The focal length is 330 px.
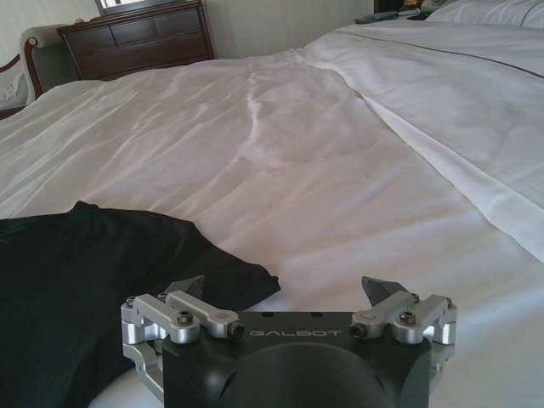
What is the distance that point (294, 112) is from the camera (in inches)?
25.43

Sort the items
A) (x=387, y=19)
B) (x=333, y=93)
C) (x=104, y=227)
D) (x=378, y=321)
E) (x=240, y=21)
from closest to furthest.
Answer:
(x=378, y=321) < (x=104, y=227) < (x=333, y=93) < (x=387, y=19) < (x=240, y=21)

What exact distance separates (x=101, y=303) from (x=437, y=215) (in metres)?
0.332

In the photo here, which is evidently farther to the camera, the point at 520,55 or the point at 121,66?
the point at 121,66

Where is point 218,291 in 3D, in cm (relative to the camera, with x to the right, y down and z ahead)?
(-4.3, 7.3, 28.4)

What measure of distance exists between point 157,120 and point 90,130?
16.0 centimetres

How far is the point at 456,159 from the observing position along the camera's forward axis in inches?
14.39

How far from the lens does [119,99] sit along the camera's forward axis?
3.300 feet

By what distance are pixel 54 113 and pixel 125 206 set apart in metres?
0.794

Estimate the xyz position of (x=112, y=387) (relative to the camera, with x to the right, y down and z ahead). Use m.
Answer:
(-0.114, 0.132, 0.241)

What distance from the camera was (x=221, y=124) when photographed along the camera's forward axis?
0.676 meters

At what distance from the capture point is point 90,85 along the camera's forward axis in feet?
4.501

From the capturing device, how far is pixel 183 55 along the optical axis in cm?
268.2

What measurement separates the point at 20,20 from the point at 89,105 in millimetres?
2713

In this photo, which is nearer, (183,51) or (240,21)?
(183,51)

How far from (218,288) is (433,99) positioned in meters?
0.423

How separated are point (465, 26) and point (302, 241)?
2.355ft

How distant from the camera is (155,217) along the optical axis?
0.406 metres

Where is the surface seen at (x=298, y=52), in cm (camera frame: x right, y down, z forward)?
(12.0, -60.5, 129.2)

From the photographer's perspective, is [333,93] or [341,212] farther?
[333,93]

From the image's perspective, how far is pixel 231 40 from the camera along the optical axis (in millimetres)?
3082

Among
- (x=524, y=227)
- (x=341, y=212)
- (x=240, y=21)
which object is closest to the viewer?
(x=524, y=227)

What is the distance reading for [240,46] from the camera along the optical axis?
3115 millimetres
